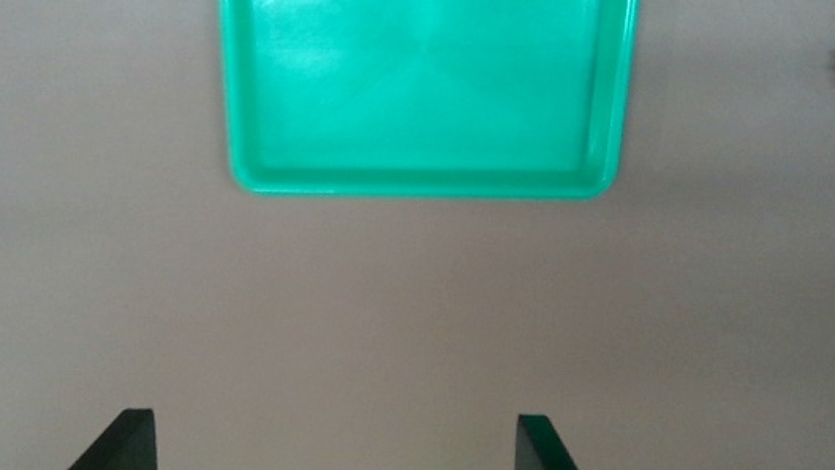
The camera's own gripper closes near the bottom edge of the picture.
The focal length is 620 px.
> How far is the green tray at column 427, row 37 from the end effector fingertips? Answer in cm. Format: JSON
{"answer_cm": 42.3}
